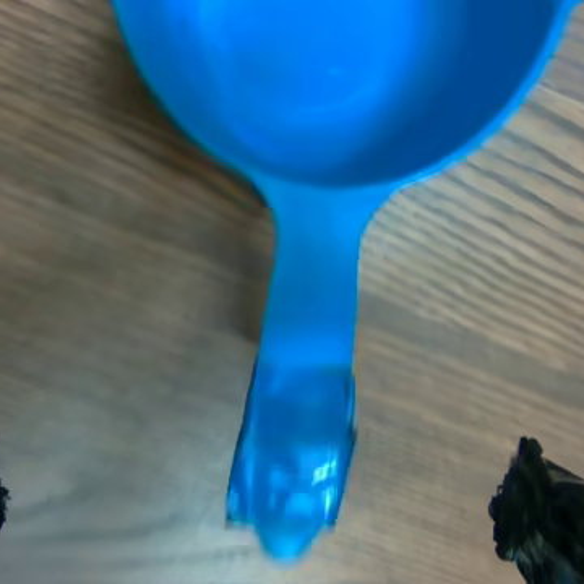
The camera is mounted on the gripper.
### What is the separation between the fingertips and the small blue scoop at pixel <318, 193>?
55 mm

